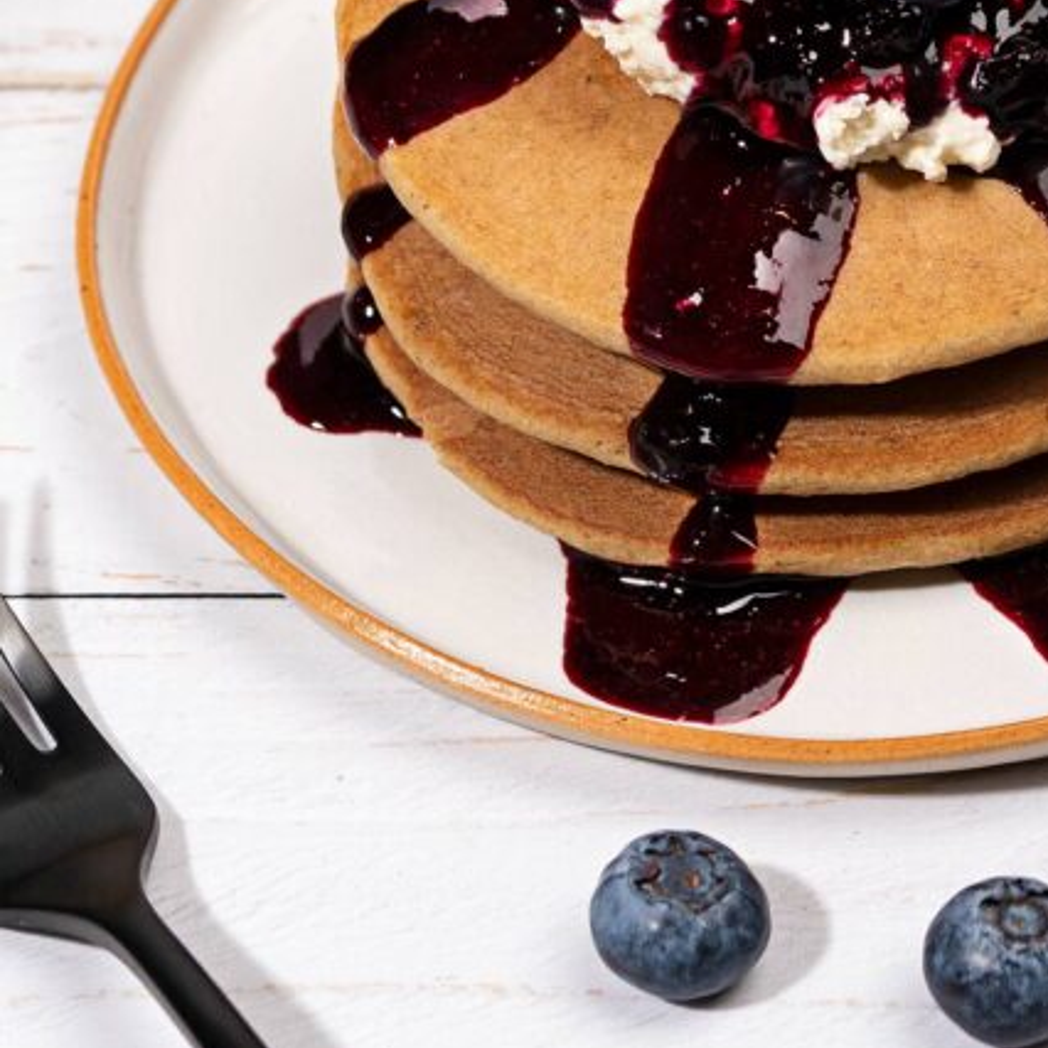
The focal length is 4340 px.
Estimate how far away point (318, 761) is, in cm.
45.7
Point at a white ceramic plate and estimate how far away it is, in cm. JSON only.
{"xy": [901, 650], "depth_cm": 45.5}
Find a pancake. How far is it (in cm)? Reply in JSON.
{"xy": [847, 419], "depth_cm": 45.3}
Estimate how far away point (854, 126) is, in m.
0.445
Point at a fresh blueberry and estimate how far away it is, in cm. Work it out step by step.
Pixel: (677, 916)
Opposite edges: (596, 889), (766, 943)
Apparent size = sqrt((766 - 596)^2 + (943 - 889)^2) = 178 px
Real size: about 1.8 cm
Distance = focal length * real size / apparent size = 4340 * 1.8 / 178 = 43.9 cm
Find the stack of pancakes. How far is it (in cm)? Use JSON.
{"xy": [926, 262], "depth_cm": 44.6}
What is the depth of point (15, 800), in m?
0.442
